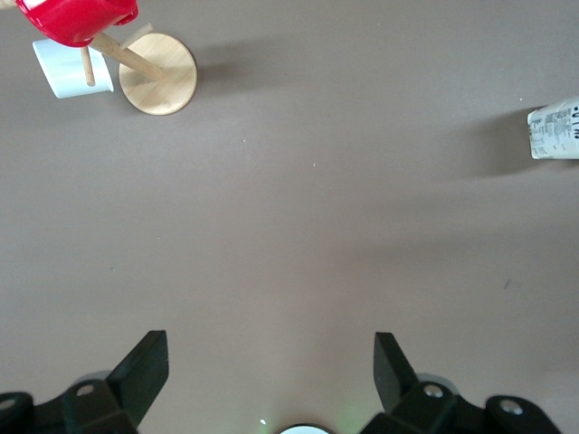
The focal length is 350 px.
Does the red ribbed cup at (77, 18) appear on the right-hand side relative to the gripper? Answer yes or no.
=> no
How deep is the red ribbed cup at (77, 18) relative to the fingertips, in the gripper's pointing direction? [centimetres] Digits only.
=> 14.5
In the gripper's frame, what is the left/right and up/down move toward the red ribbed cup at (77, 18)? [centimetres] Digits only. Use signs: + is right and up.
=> (-16.9, 21.9)
